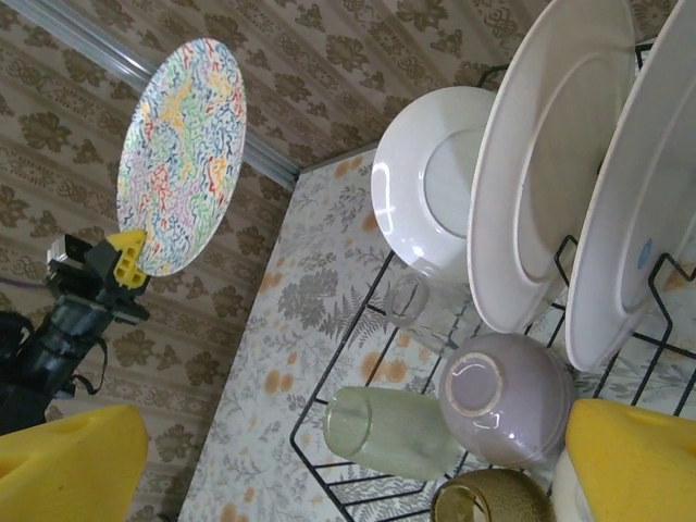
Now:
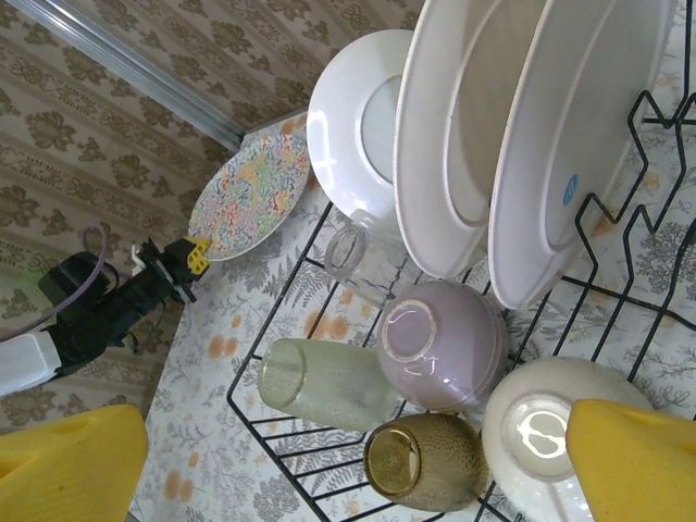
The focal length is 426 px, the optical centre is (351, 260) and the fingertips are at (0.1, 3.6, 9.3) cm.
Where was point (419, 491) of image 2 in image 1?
out of view
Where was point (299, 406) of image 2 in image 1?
[364, 455]
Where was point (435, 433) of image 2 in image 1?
[504, 492]
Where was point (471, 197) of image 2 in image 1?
[537, 254]
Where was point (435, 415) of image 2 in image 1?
[502, 472]
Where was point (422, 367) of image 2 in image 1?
[487, 421]
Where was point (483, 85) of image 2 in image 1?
[552, 151]
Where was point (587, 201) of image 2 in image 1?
[661, 261]
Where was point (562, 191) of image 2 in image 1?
[638, 255]
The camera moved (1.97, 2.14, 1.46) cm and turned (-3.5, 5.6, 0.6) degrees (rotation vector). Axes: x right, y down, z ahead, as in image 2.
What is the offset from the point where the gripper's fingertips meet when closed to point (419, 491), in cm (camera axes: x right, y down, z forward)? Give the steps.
Match in image 1: out of view, so can't triangulate
Depth by eye: about 28.1 cm
Right of the camera = (x - centre x) * depth / focal length = (419 - 351) * 28.1 / 426 = 4.5 cm
Down from the camera = (y - centre y) * depth / focal length = (491 - 260) * 28.1 / 426 = 15.2 cm
From the fingertips = (right, down, depth) - fingertips = (4.5, 15.2, 28.1) - (0.1, 3.6, 9.3) = (4.4, 11.6, 18.8) cm
Would closing now pinch that exact spot? no
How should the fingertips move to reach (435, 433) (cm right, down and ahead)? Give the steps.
Match in image 1: (504, 492)
Lens distortion: small, but there's too little parallax to triangulate reliably
Depth by eye: about 30.0 cm
Right of the camera = (x - centre x) * depth / focal length = (435 - 351) * 30.0 / 426 = 5.9 cm
Down from the camera = (y - centre y) * depth / focal length = (433 - 260) * 30.0 / 426 = 12.2 cm
From the fingertips = (right, down, depth) - fingertips = (5.9, 12.2, 30.0) - (0.1, 3.6, 9.3) = (5.8, 8.6, 20.7) cm
Would closing now pinch that exact spot? no
